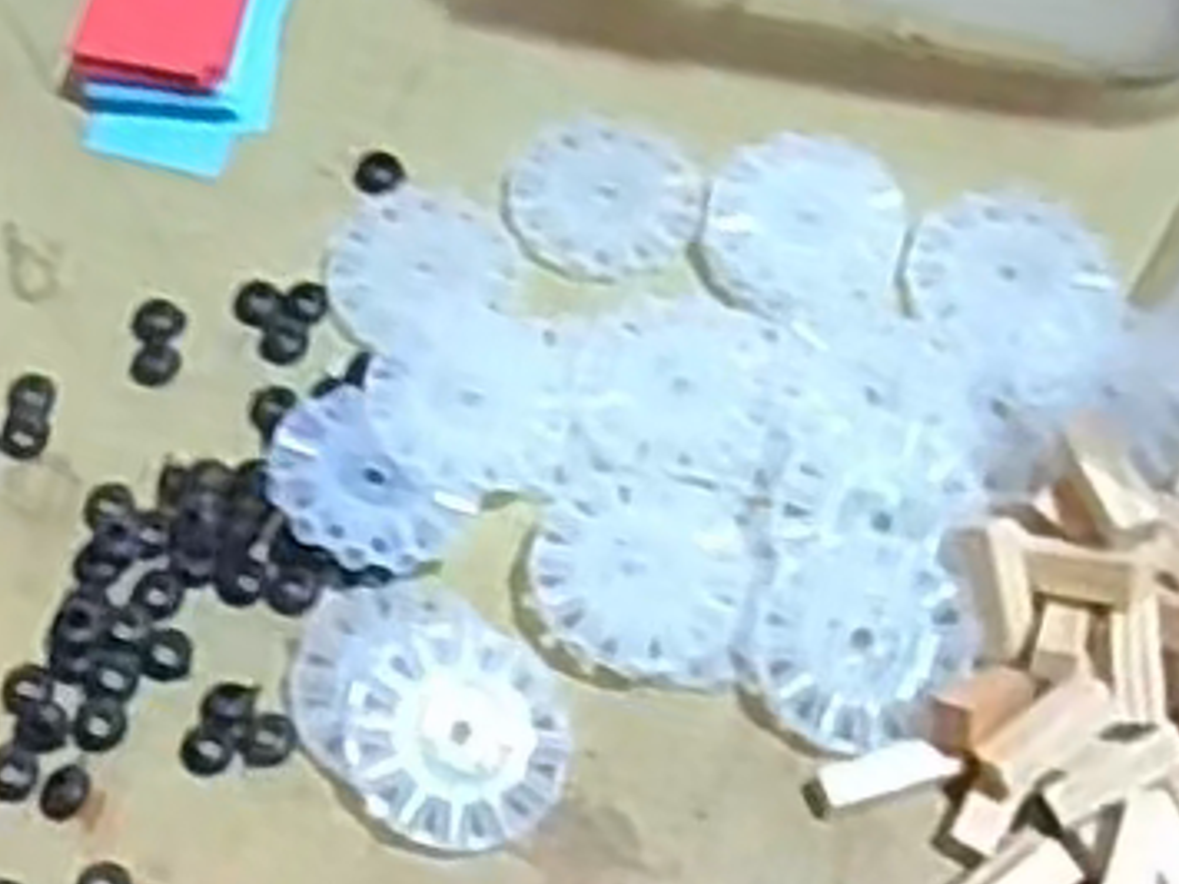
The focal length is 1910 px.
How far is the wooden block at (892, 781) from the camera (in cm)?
33.7
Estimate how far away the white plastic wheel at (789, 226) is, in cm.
39.0
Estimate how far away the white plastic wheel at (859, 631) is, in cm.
34.7
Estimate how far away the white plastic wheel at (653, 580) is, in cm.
35.2
